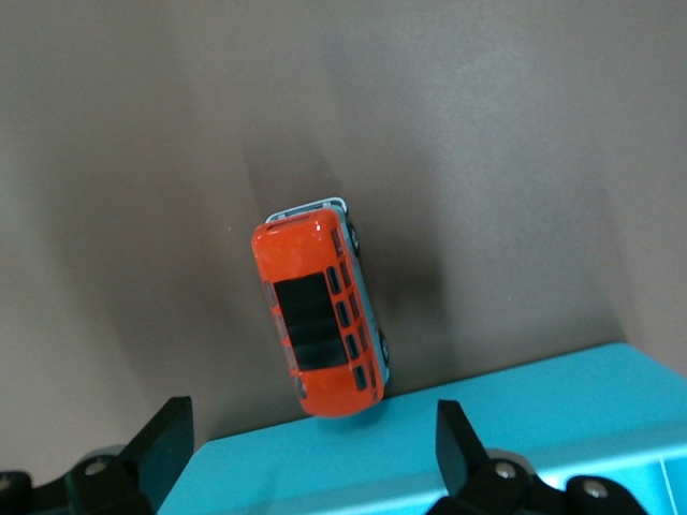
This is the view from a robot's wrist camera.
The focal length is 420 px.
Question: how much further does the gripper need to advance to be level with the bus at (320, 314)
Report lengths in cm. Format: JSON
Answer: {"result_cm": 4.8}

